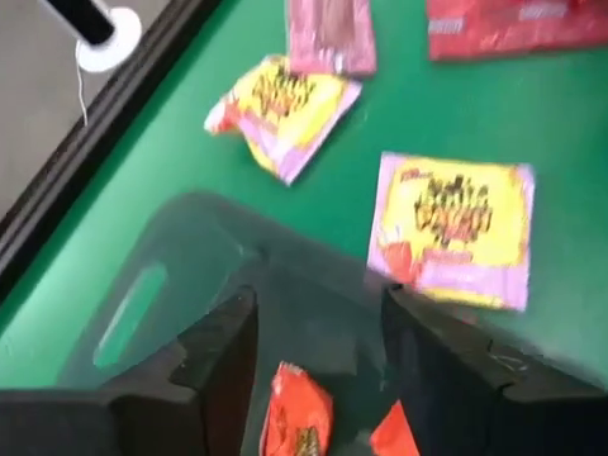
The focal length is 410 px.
Query: Quick check: width of the Sour Patch packet near (450, 236) (cm)? Round it.
Result: Around 8 centimetres
Query: What is the distance between the camera and the Sour Patch packet near (450, 236) (cm)? Round it.
Result: Around 22 centimetres
Query: need distance the Sour Patch packet near (450, 236) to the red candy wrapper near (478, 27)
(Unit: cm) Round it.
Result: Around 14 centimetres
